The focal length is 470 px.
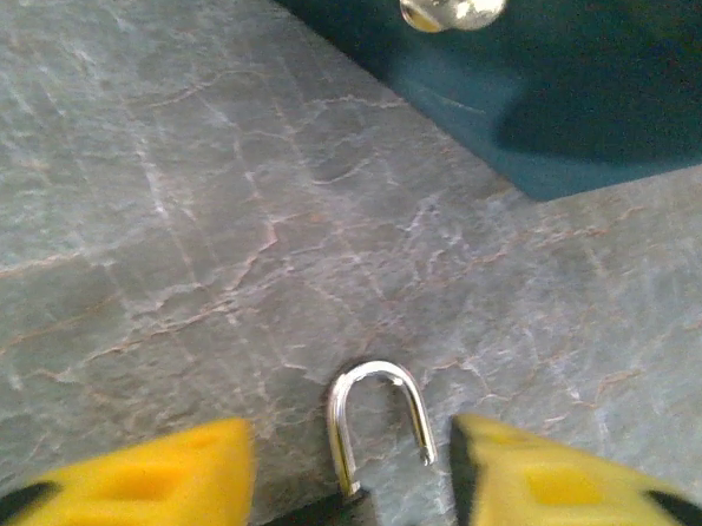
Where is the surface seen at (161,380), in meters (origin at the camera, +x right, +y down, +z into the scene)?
(-0.040, 0.025, 0.097)

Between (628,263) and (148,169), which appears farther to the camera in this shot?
(628,263)

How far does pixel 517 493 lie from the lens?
63 mm

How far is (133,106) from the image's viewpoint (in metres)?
0.099

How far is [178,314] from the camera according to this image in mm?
100

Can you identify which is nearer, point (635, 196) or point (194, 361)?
point (194, 361)

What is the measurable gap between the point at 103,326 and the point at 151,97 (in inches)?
1.99

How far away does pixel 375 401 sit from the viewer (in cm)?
12.1

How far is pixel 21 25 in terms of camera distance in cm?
9.0

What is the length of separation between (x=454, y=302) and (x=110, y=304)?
0.297ft

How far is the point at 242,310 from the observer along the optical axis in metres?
0.106

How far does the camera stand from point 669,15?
7.9 centimetres

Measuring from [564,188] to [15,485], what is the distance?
0.500 feet

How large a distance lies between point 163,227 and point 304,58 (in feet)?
0.188

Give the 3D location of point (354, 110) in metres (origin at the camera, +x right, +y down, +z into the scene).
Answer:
(0.001, -0.041, 0.126)

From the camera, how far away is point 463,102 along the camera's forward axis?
122mm

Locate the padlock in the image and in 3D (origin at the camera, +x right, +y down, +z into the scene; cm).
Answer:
[338, 433], at (-0.3, 4.2, 11.4)
